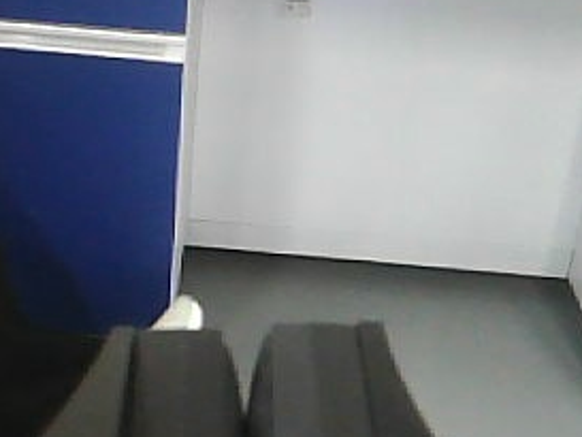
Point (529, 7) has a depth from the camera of 159 cm.
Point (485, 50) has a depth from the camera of 162 cm.
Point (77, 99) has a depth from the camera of 128 cm.
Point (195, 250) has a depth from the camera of 182 cm.
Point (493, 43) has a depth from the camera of 162 cm.
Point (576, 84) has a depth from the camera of 165 cm.
